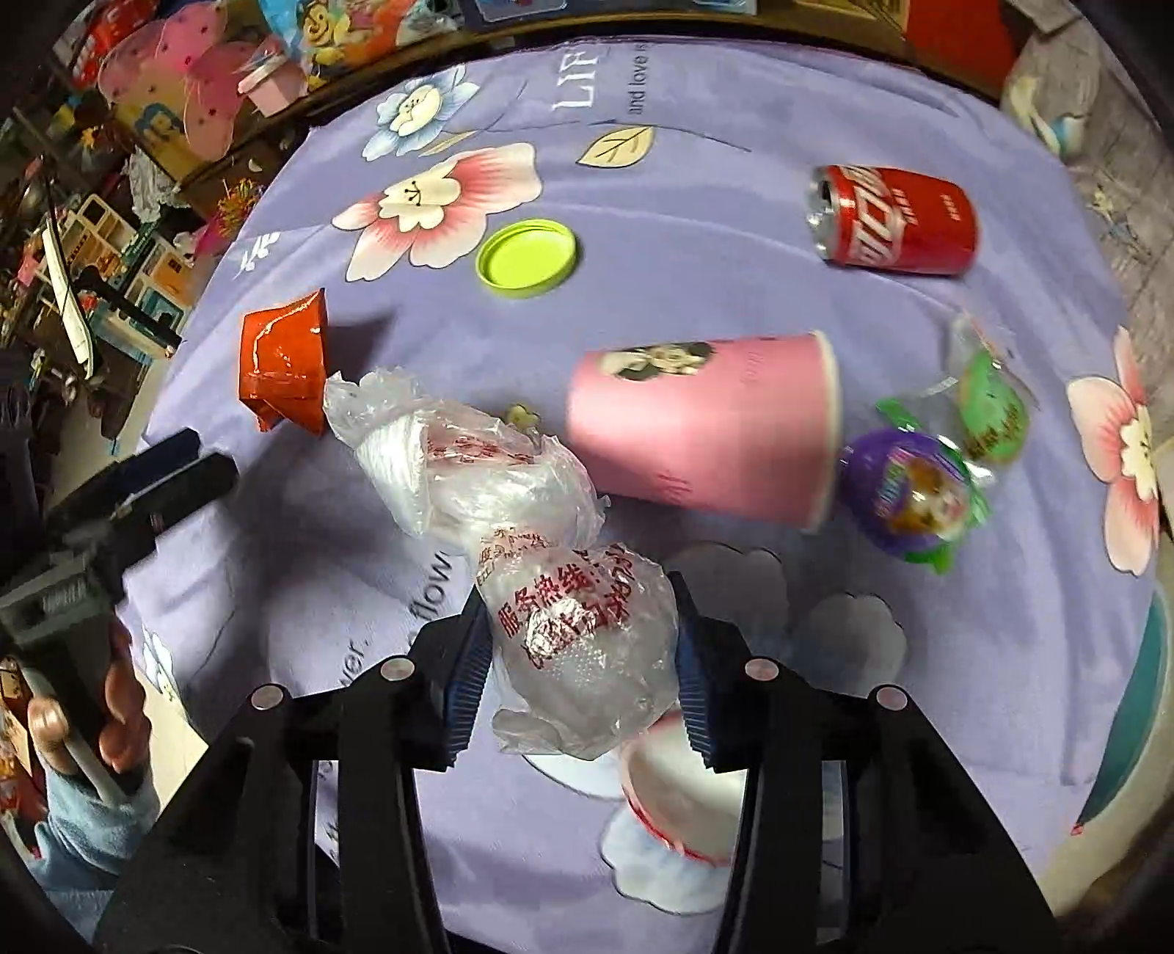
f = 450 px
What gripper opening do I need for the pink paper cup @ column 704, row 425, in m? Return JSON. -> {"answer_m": 0.056}
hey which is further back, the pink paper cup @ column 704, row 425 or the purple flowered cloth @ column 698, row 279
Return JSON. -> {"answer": "purple flowered cloth"}
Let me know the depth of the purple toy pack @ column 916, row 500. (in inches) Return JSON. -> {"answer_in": 5.3}
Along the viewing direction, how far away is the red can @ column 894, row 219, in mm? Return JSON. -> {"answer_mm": 155}
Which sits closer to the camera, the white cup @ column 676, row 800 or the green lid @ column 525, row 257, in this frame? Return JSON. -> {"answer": "white cup"}
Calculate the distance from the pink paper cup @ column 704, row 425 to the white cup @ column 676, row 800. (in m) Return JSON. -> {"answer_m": 0.130}
